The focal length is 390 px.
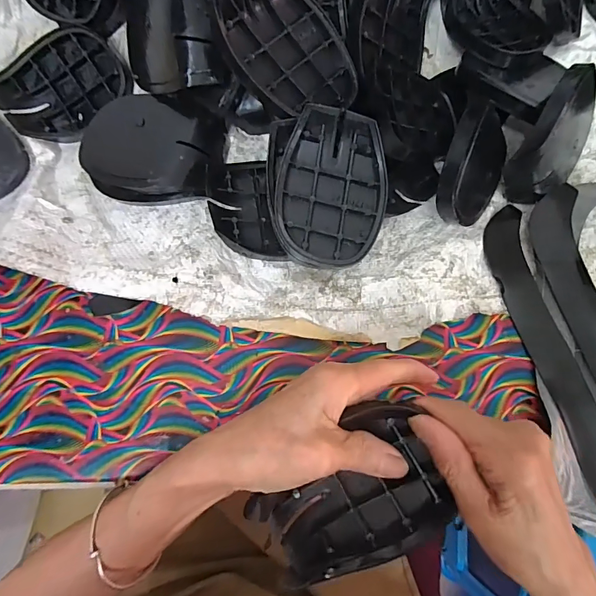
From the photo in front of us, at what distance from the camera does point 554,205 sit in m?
0.34

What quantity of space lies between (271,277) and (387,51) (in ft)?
0.81

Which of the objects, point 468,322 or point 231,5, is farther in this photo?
point 468,322

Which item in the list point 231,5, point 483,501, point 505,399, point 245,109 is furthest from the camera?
point 245,109

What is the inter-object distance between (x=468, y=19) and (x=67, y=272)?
1.480 feet

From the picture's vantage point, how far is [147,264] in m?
0.35

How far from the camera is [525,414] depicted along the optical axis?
0.33 m

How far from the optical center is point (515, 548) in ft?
0.71

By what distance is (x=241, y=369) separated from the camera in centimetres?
34.9

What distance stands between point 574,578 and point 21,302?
46.1 centimetres

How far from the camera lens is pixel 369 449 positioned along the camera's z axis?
24.7 centimetres

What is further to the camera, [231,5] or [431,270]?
[431,270]

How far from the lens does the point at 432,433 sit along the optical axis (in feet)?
0.77

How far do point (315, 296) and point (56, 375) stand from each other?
9.12 inches

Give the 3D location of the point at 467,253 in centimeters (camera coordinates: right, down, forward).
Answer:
(16.1, -4.2, 35.2)

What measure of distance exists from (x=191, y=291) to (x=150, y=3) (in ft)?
0.91

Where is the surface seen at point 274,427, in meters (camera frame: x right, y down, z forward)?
(-0.012, 0.074, 0.230)

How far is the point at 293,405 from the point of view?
23.6 centimetres

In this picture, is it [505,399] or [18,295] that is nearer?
[505,399]

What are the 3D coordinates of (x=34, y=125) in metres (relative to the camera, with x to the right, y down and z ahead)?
(-0.261, -0.174, 0.402)

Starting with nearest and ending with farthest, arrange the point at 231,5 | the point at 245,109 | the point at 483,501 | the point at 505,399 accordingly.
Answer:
the point at 483,501 < the point at 231,5 < the point at 505,399 < the point at 245,109

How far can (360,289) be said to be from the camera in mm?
348

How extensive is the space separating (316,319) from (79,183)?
272 mm
